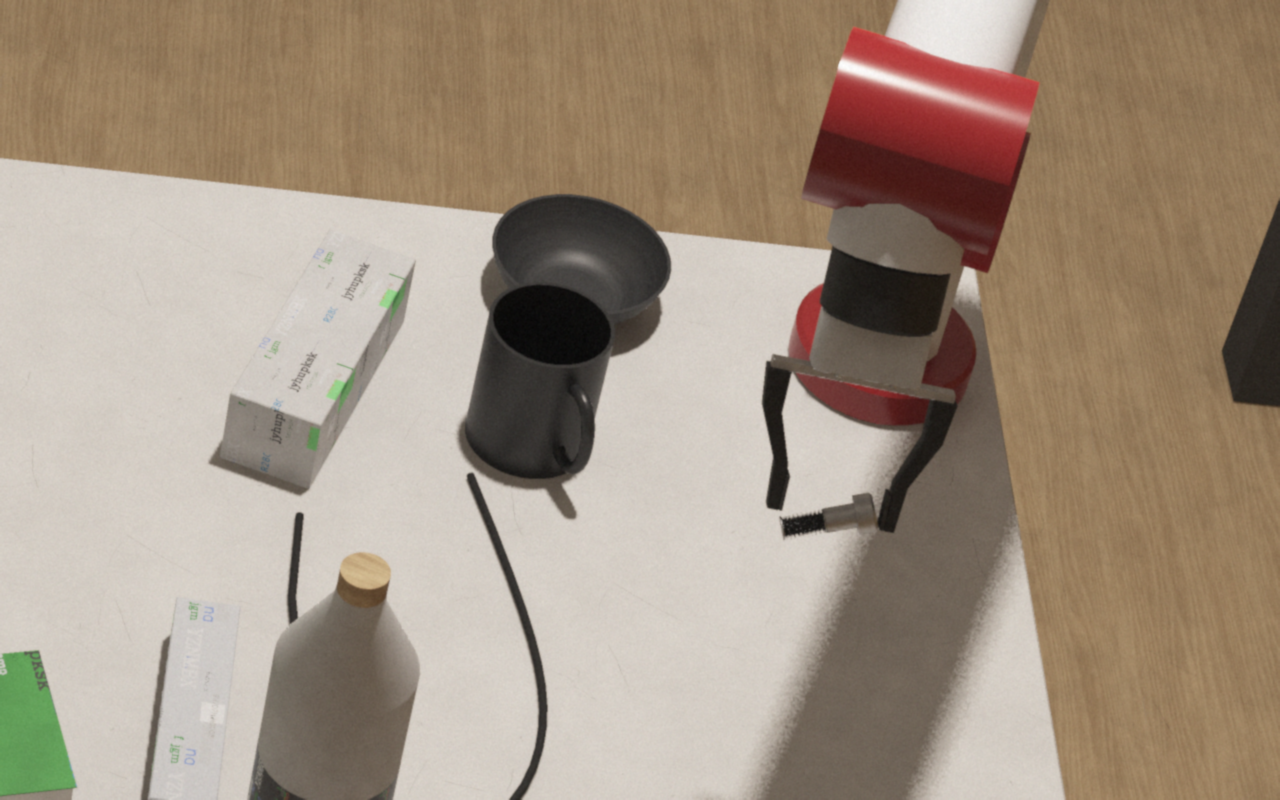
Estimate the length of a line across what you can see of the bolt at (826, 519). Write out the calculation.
Physical size ≈ 5.7 cm
Edge pixels: (781, 527), (874, 512)
Size in the image = √((874 - 781)² + (527 - 512)²) = 94 px
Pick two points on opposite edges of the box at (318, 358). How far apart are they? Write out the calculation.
Physical size ≈ 8.5 cm
Edge pixels: (268, 330), (366, 385)
Size in the image = √((366 - 268)² + (385 - 330)²) = 112 px
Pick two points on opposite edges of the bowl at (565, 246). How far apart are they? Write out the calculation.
Physical size ≈ 13.5 cm
Edge pixels: (497, 223), (667, 282)
Size in the image = √((667 - 497)² + (282 - 223)²) = 180 px
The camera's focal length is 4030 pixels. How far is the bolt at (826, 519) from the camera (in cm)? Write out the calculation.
Distance from the camera = focal length · physical size / size in the image = 4030 · 5.7 / 94 = 244.4 cm
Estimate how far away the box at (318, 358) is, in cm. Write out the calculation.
Distance from the camera = focal length · physical size / size in the image = 4030 · 8.5 / 112 = 305.8 cm
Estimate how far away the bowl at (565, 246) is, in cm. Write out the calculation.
Distance from the camera = focal length · physical size / size in the image = 4030 · 13.5 / 180 = 302.2 cm
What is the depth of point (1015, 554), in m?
2.926
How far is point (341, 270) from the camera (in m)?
2.921
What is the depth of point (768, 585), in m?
2.854
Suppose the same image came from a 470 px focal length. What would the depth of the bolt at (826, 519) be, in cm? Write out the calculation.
Distance from the camera = focal length · physical size / size in the image = 470 · 5.7 / 94 = 28.5 cm
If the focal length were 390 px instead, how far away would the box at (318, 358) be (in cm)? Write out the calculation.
Distance from the camera = focal length · physical size / size in the image = 390 · 8.5 / 112 = 29.6 cm
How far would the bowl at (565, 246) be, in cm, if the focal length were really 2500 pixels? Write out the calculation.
Distance from the camera = focal length · physical size / size in the image = 2500 · 13.5 / 180 = 187.5 cm
